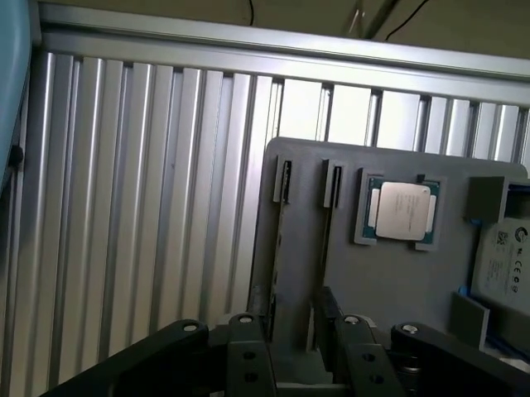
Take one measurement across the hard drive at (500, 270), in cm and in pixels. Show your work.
Actual span ≈ 5.9 cm
Edges: (500, 221), (500, 306)
Apparent span = 306 - 221 = 85 px
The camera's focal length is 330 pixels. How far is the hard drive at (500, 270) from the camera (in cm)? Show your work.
Depth = focal length * actual span / apparent span = 330 * 5.9 / 85 = 22.9 cm
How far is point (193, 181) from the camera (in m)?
0.264
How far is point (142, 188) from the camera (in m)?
0.264
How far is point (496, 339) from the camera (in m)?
0.223
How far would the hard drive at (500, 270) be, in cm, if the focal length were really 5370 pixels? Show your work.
Depth = focal length * actual span / apparent span = 5370 * 5.9 / 85 = 372.7 cm
